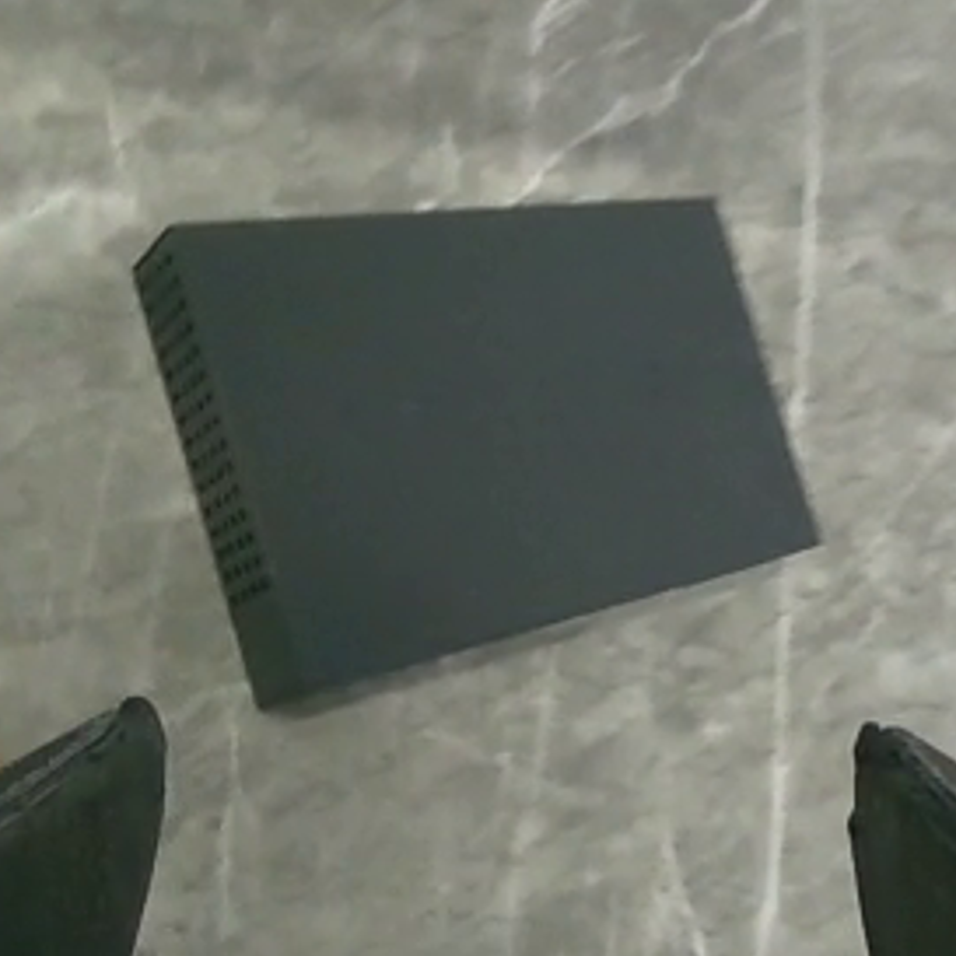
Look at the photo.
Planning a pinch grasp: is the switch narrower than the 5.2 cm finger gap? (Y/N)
N
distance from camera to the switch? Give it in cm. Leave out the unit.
31.1
